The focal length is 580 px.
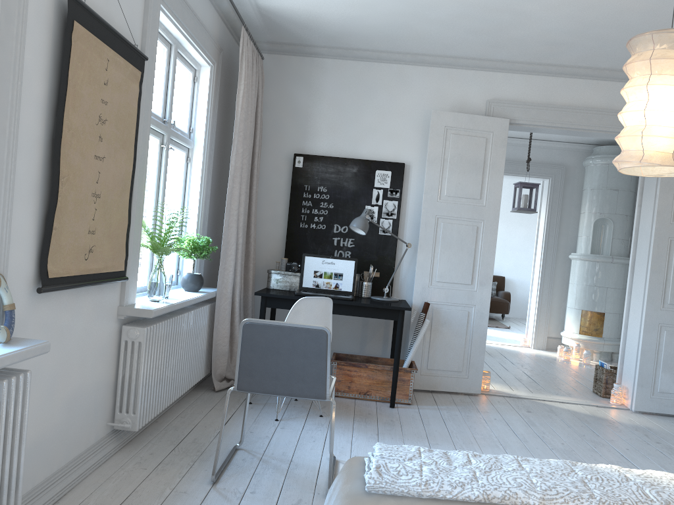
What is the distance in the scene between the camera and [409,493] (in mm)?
1489

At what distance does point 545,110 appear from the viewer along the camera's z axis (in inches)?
192

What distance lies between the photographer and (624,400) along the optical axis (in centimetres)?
508

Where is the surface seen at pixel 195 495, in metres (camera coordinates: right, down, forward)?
(-0.63, 1.03, 2.60)

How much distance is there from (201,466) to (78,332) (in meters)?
0.91

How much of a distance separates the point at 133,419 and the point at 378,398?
6.56 ft

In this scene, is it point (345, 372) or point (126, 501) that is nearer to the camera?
point (126, 501)

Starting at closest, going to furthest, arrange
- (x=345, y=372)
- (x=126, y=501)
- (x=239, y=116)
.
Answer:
(x=126, y=501) < (x=239, y=116) < (x=345, y=372)

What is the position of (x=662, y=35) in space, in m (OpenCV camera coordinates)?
(1.25, -0.87, 2.24)

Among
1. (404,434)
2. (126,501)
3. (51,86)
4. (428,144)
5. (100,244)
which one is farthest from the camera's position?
(428,144)

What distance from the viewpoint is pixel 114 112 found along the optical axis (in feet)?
8.63

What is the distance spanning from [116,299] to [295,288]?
1923mm

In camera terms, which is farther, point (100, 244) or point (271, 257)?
point (271, 257)

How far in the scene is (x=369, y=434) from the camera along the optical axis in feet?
12.0

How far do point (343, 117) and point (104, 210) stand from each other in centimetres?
280

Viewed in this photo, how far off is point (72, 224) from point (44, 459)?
974mm

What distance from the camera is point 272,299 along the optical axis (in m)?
4.36

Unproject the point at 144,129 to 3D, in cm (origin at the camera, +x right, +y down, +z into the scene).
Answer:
(-100, -70, 305)

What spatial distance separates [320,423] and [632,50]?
8.90 feet

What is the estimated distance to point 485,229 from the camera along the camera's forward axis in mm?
4892

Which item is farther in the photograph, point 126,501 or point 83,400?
point 83,400

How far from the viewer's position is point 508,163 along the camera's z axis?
788 cm

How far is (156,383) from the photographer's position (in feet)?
10.7
